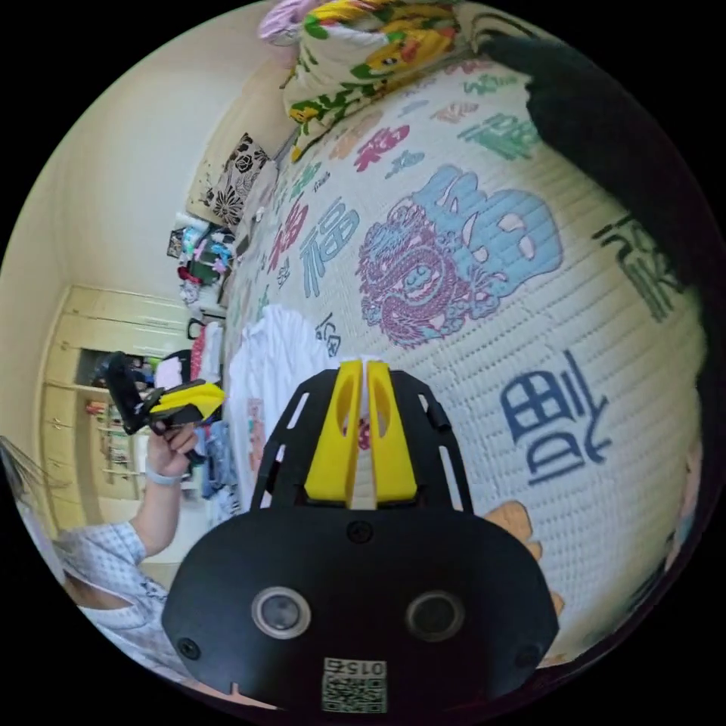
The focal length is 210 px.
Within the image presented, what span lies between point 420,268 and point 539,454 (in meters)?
0.150

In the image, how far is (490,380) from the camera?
0.362ft

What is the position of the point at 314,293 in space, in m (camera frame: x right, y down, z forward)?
(-0.062, -0.097, 0.266)

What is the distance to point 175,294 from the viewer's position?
6.114ft

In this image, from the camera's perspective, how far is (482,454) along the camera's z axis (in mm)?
107

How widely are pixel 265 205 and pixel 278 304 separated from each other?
0.869m

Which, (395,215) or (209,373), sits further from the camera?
(209,373)

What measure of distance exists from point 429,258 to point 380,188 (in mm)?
140

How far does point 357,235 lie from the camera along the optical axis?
0.707 ft

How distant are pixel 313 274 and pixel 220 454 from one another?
735mm

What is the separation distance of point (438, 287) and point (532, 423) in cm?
10.7

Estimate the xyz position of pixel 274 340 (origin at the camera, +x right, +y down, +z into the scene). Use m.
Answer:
(-0.150, -0.047, 0.351)

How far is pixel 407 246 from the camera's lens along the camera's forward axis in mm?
162

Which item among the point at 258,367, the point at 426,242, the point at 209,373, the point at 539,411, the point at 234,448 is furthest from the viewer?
the point at 209,373

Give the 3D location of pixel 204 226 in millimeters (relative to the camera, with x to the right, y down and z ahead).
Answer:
(-1279, -1150, 1221)

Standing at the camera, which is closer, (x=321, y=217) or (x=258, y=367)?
(x=321, y=217)

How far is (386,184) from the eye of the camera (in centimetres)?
19.3

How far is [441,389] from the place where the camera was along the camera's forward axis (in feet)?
0.433

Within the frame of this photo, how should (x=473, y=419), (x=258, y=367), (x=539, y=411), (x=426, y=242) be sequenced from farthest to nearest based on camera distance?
1. (x=258, y=367)
2. (x=426, y=242)
3. (x=473, y=419)
4. (x=539, y=411)

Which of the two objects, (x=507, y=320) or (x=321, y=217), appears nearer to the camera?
(x=507, y=320)

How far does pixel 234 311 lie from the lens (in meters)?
0.900

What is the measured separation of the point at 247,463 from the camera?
0.474m

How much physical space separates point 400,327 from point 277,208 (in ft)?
2.365
